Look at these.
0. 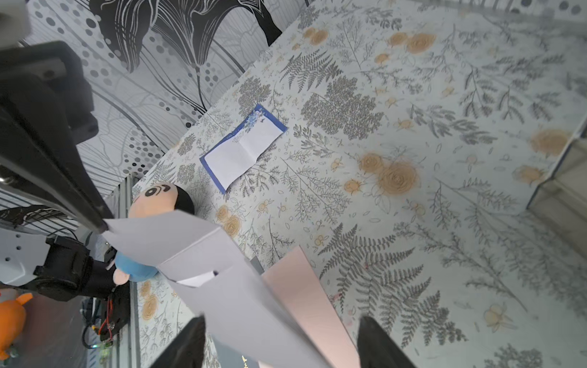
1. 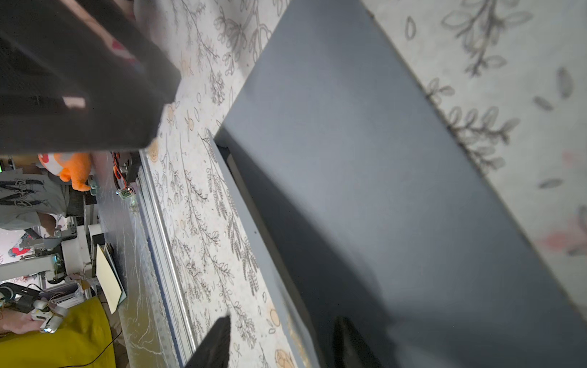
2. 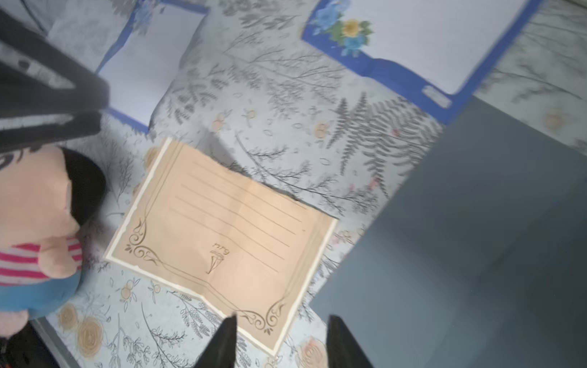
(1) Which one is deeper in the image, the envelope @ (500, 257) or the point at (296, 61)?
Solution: The point at (296, 61).
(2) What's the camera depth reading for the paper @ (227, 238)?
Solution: Approximately 9.7 inches.
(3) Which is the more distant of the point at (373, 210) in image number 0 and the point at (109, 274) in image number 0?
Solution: The point at (109, 274) in image number 0.
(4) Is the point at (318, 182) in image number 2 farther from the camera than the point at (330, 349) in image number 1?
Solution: Yes.
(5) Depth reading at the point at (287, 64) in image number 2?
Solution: Approximately 10.4 inches.
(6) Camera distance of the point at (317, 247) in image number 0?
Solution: Approximately 12.6 inches.
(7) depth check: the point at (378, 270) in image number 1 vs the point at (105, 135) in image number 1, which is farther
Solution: The point at (378, 270) in image number 1.
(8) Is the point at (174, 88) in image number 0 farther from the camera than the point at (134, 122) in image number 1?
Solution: Yes.
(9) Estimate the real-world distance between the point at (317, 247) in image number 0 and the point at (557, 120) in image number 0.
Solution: Approximately 10.9 inches.
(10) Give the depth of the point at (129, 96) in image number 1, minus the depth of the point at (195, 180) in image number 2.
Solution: -6.9 inches.
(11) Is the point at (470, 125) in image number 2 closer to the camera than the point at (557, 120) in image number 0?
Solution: Yes.
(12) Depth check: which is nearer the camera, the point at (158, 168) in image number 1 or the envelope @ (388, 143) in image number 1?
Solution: The envelope @ (388, 143) in image number 1.
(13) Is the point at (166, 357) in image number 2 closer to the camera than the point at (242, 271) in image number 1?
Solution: No.
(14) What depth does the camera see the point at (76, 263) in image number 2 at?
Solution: Approximately 9.6 inches.
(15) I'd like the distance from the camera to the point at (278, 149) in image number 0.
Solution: Approximately 17.2 inches.
